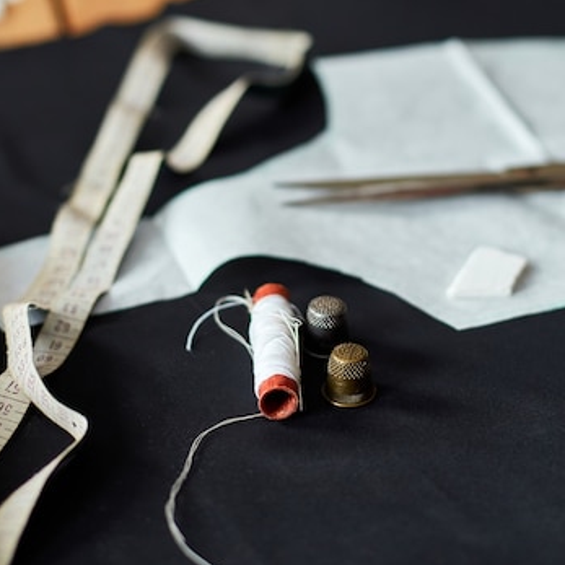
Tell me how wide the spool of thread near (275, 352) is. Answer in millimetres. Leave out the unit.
16
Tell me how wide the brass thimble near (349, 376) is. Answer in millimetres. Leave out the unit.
16
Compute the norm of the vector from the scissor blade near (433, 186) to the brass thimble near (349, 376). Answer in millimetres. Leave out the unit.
144
